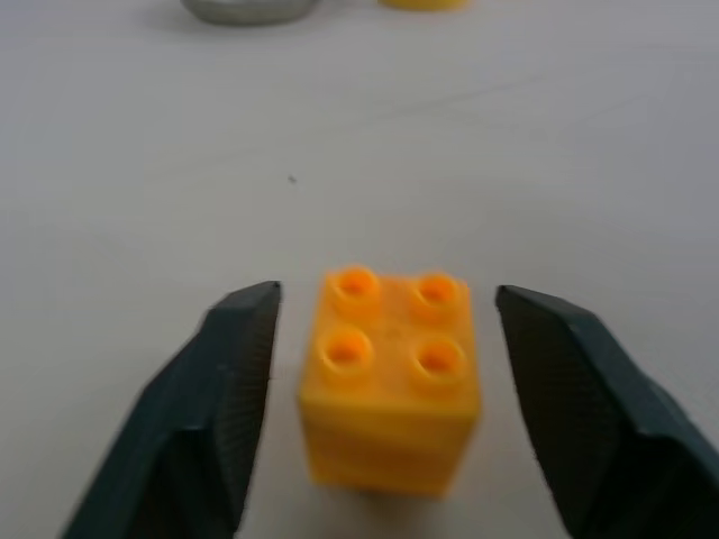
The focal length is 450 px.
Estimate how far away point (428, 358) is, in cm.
8.5
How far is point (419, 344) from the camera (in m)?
0.085
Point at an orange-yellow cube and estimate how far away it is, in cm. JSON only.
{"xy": [390, 403], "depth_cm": 8.0}
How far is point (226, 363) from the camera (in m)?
0.066
